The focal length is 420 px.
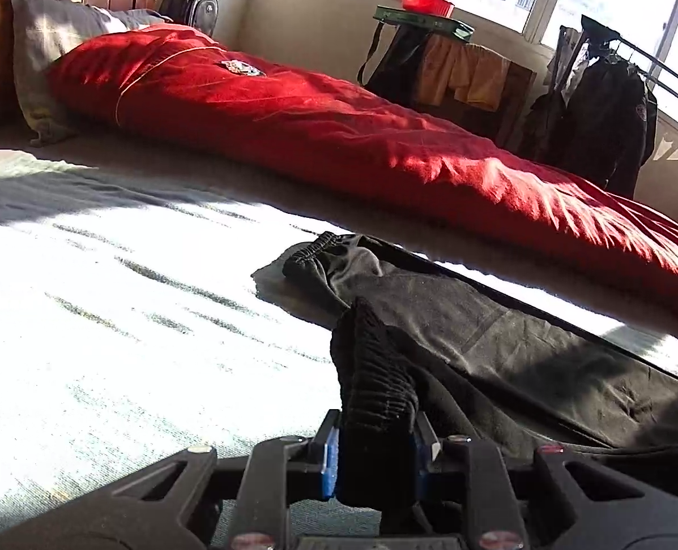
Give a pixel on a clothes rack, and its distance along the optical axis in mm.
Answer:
(661,64), 1355 mm

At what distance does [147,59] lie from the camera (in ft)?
2.36

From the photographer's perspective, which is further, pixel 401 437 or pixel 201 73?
pixel 201 73

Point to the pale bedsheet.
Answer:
(71,346)

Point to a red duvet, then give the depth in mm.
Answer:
(382,148), 663 mm

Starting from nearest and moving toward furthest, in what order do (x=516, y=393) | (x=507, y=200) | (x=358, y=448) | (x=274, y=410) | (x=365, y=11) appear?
(x=358, y=448)
(x=274, y=410)
(x=516, y=393)
(x=507, y=200)
(x=365, y=11)

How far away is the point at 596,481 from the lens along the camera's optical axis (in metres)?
0.07

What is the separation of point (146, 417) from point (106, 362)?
0.06 m

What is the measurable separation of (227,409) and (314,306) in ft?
0.52

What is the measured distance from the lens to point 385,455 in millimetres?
120

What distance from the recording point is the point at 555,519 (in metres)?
0.06

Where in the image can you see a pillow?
(48, 46)

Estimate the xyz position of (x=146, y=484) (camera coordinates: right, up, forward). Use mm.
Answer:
(-40, -41, 71)

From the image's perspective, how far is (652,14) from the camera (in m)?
1.66

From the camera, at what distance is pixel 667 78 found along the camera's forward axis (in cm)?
171.1

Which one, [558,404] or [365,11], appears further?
[365,11]

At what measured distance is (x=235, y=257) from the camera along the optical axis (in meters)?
0.46

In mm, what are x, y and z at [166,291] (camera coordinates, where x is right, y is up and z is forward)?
(-165, -12, 381)

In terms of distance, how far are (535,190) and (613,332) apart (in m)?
0.29

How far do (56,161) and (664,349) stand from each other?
1.07 metres

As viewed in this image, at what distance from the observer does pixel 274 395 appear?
31.0 centimetres
